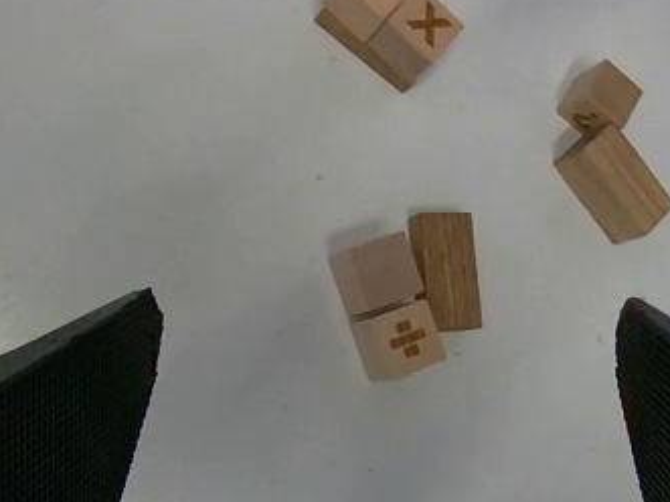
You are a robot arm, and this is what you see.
1. Seen by the camera, which item is not farther left, the divide sign or the long block @ (614, 183)? Format: JSON
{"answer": "the long block"}
2. If you faced the camera, which of your ears, left or right, would be nearer to the darker block @ (448, 270)? Format: JSON
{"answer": "left"}
3. Would it be wrong to say the gripper is to the left of the long block @ (614, 183) in the wrist camera image? Format: JSON
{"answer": "no"}
